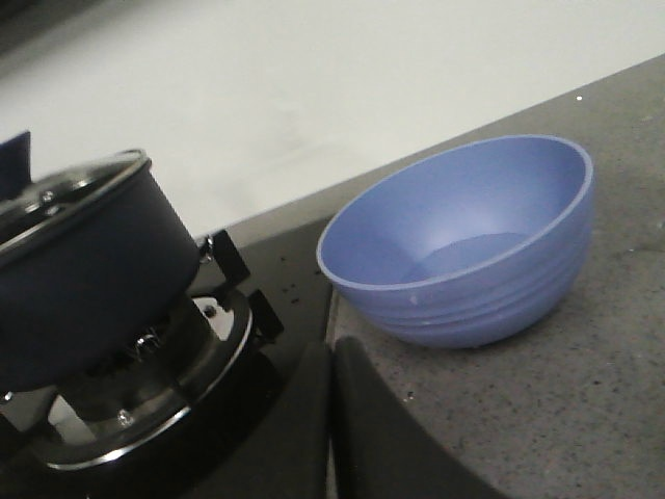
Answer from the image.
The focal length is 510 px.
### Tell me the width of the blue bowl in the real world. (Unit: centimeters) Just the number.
12

